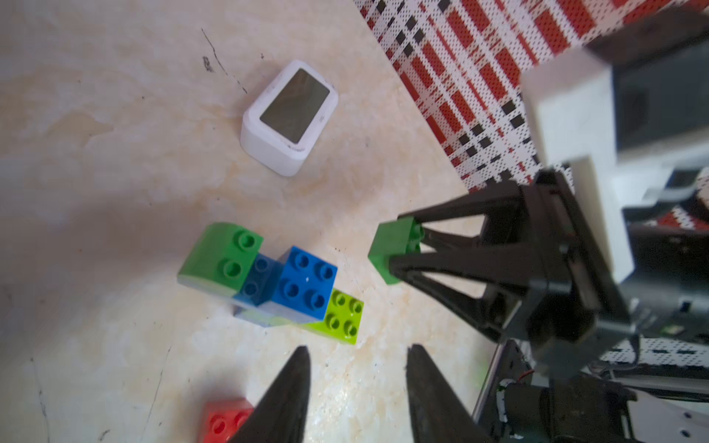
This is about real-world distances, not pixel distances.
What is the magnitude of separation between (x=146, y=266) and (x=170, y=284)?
0.023m

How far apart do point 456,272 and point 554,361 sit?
60 mm

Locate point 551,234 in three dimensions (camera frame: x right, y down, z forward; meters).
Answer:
(0.099, 0.008, 0.128)

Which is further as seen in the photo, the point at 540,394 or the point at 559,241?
the point at 540,394

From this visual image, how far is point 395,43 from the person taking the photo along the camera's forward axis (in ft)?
1.855

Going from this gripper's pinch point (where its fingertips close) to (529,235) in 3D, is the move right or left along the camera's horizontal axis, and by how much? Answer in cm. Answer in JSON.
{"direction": "right", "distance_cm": 9.4}

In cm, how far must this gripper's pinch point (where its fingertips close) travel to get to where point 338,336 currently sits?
9.3

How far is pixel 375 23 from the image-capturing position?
0.576m

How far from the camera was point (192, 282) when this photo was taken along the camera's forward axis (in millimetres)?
141

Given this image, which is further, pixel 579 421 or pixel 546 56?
pixel 546 56

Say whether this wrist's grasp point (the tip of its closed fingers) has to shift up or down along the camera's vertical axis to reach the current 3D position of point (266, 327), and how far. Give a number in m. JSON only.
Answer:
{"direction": "down", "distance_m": 0.047}

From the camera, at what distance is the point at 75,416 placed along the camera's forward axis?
16.6 cm

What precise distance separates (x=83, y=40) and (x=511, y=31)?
58.3 cm

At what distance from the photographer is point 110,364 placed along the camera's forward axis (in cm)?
18.1

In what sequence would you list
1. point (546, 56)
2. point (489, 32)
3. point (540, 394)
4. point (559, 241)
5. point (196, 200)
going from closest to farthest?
1. point (559, 241)
2. point (196, 200)
3. point (540, 394)
4. point (546, 56)
5. point (489, 32)

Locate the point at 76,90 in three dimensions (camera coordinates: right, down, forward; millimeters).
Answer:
(-253, -108, 224)

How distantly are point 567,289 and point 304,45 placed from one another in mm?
457

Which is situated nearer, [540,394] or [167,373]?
[167,373]

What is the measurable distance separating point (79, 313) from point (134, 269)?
0.130ft

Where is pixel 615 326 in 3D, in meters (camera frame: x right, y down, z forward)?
(0.102, 0.040, 0.098)

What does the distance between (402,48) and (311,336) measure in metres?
0.578

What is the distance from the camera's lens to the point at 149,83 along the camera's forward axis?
0.848 feet

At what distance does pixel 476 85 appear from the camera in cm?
49.8

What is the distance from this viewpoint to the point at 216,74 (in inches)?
11.99

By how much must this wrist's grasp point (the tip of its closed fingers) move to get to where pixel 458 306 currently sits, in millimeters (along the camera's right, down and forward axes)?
(63, 0, 60)

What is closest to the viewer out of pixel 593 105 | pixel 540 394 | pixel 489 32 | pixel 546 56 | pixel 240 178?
pixel 593 105

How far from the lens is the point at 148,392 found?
0.187m
